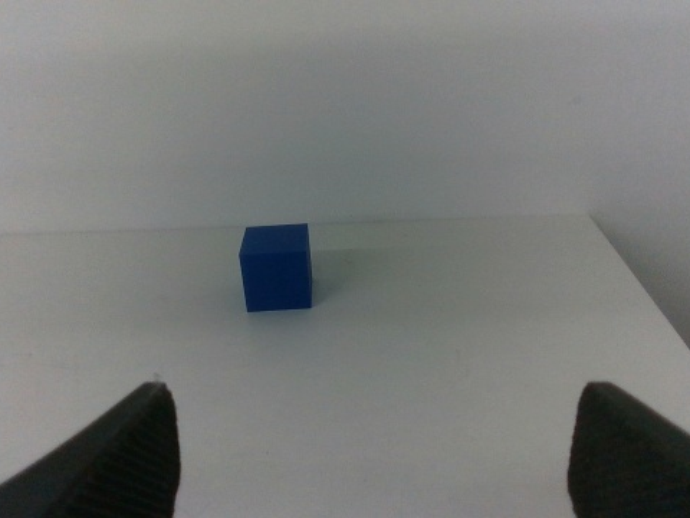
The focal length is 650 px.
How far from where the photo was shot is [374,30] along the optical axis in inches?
23.07

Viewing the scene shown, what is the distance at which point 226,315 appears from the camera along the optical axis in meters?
0.506

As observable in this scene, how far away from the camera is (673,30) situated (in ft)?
1.898

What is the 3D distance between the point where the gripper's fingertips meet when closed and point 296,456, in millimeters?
265

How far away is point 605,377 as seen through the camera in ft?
1.396

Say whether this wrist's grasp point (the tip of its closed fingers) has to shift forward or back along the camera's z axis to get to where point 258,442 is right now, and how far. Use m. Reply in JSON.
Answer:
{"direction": "forward", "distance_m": 0.261}

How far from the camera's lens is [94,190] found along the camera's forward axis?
2.167 feet

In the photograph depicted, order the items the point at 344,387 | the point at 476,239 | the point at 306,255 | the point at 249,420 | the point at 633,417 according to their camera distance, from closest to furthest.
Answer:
the point at 633,417, the point at 249,420, the point at 344,387, the point at 306,255, the point at 476,239

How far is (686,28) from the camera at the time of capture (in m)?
0.577

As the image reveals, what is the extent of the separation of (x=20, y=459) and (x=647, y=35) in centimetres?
58.8

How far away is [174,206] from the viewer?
2.185ft

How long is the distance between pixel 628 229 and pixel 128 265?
0.490 metres

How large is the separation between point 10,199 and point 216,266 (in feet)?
0.827

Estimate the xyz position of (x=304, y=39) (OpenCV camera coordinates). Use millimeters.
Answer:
(-37, -199, 591)

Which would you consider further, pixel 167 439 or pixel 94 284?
pixel 94 284

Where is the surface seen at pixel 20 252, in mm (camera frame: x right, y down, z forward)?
(-307, -6, 617)

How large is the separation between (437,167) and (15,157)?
0.419 metres

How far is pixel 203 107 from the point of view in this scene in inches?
24.41

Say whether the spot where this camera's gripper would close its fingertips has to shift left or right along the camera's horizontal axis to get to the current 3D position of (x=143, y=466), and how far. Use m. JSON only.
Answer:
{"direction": "left", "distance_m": 0.037}

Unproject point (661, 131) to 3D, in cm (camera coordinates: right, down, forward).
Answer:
(29.9, -12.0, 61.8)

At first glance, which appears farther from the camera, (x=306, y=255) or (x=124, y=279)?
(x=124, y=279)

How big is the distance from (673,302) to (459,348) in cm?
36.0

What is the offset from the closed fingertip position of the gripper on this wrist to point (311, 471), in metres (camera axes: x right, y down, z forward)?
(-0.025, 0.086, 0.242)

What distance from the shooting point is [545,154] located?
63.2 cm

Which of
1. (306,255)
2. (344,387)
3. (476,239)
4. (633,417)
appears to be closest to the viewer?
(633,417)

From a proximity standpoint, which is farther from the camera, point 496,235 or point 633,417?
point 496,235

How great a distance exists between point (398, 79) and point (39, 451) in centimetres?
42.4
